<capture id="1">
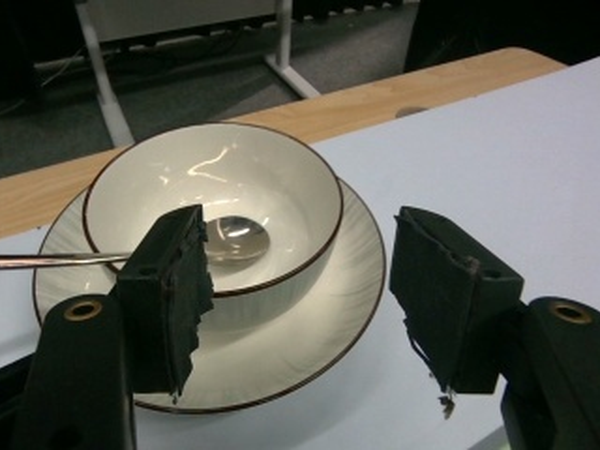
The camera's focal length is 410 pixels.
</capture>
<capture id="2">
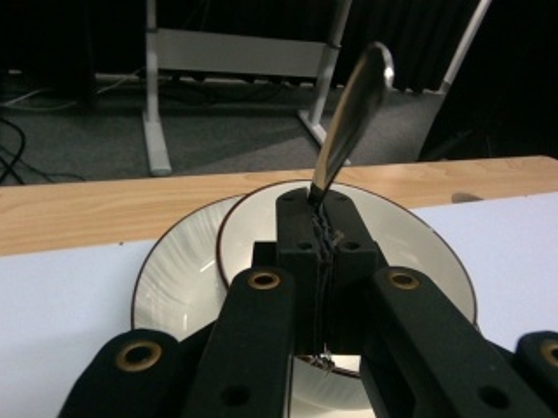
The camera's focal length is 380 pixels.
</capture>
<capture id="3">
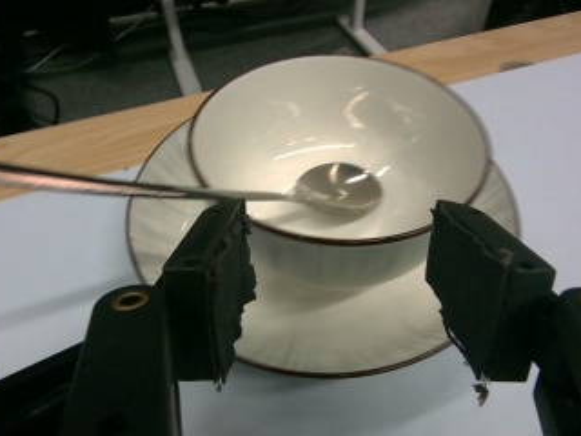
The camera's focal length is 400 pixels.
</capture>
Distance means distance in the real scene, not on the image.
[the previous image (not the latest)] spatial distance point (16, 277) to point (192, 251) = 10.0 cm
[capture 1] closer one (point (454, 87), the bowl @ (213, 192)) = the bowl @ (213, 192)
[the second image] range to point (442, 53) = 239.7 cm
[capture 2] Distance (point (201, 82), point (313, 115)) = 69.9 cm
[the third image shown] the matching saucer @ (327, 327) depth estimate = 16.6 cm
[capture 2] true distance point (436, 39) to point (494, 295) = 246.3 cm
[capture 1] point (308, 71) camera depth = 180.3 cm
